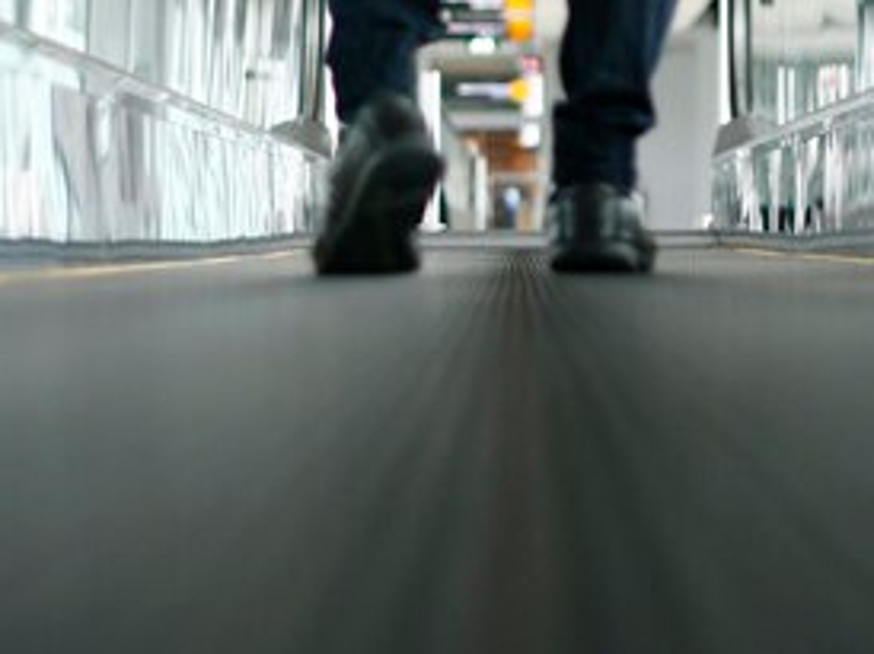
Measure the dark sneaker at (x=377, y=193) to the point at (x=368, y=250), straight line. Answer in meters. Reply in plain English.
The distance from the dark sneaker at (x=377, y=193) to the point at (x=368, y=250) is 0.11m.

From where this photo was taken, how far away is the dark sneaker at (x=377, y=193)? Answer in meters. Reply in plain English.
The photo places the dark sneaker at (x=377, y=193) at a depth of 3.61m.

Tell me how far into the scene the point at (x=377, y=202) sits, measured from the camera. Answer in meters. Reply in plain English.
From the lens, the point at (x=377, y=202) is about 3.62m away.

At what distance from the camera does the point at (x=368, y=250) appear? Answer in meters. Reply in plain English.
In camera coordinates, the point at (x=368, y=250) has a depth of 3.69m.

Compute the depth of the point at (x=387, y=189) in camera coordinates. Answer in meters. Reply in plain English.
In camera coordinates, the point at (x=387, y=189) has a depth of 3.60m.

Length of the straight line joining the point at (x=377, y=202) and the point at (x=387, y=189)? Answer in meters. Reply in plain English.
Between the point at (x=377, y=202) and the point at (x=387, y=189), the distance is 0.02m.

